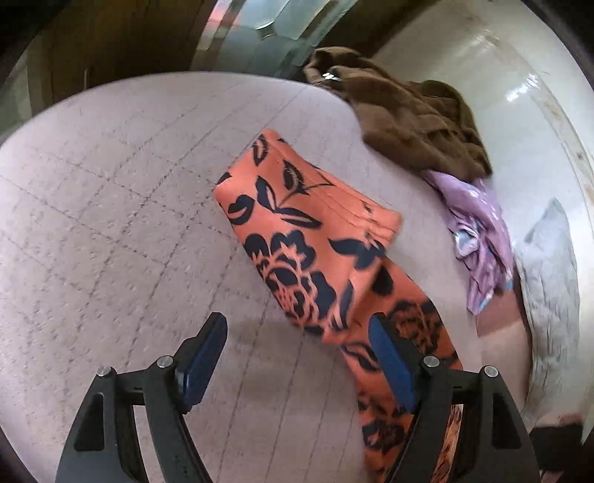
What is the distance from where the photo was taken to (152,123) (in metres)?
0.133

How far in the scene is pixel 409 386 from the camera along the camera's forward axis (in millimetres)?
62

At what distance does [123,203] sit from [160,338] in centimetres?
8.3

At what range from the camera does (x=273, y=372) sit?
12.3cm

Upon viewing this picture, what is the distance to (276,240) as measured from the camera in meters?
0.130

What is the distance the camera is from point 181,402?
0.179 ft

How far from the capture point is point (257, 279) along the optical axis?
0.140m

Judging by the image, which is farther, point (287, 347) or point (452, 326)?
point (452, 326)

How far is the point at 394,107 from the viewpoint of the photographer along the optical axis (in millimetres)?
306

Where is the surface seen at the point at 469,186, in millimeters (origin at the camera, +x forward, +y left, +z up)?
(310, -314, 124)

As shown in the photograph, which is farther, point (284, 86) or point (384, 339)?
point (284, 86)

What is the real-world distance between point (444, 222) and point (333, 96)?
0.310m

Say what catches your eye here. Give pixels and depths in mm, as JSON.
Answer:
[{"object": "bed", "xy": [111, 186], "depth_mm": 105}, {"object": "orange floral garment", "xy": [297, 238], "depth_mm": 126}]

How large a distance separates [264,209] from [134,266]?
8.3 cm

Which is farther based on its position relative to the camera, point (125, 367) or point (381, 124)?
point (381, 124)

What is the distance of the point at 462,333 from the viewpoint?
307 mm

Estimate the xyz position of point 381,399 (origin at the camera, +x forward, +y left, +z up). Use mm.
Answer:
(132, -62, -104)

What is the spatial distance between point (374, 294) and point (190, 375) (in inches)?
4.45
